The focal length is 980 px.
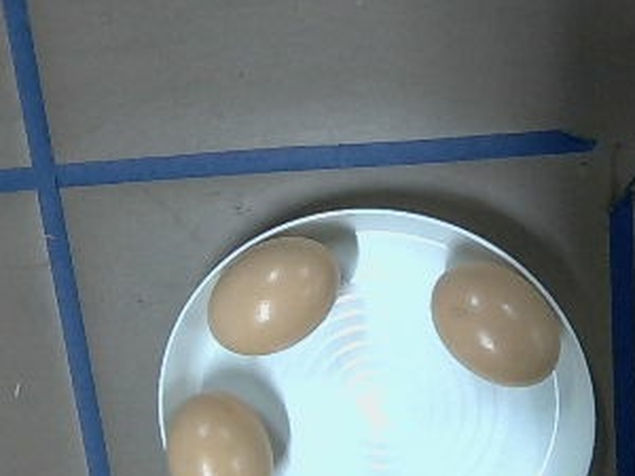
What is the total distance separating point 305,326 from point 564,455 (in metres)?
0.12

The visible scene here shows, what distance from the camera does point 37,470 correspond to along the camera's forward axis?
0.47 metres

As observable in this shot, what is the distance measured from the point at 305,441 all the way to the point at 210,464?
4.6 cm

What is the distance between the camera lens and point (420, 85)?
0.39 metres

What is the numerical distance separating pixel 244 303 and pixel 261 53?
0.325 feet

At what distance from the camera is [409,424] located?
0.42 metres

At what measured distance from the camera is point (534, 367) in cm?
37.2

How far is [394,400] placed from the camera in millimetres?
419

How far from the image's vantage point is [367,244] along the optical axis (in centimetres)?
40.1

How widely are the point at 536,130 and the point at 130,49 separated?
6.52 inches

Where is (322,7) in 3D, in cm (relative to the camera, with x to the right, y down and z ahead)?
(0.2, -9.0, 38.6)

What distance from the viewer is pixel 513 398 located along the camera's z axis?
40.6cm

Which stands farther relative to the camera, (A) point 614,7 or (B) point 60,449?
(B) point 60,449

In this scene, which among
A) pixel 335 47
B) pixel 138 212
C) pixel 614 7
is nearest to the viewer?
pixel 614 7

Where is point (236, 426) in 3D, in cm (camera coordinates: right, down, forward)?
(-3.3, 7.7, 41.1)

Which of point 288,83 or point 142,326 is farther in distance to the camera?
point 142,326

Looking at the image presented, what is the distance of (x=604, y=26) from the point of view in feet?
1.20

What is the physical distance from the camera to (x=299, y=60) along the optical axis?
394mm

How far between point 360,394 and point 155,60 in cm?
16.2

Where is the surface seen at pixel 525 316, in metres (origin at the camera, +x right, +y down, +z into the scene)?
(0.080, 0.030, 0.369)

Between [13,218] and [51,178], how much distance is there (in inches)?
1.01

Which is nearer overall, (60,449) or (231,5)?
(231,5)

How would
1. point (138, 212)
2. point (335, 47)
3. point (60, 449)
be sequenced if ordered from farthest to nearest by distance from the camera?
point (60, 449) → point (138, 212) → point (335, 47)
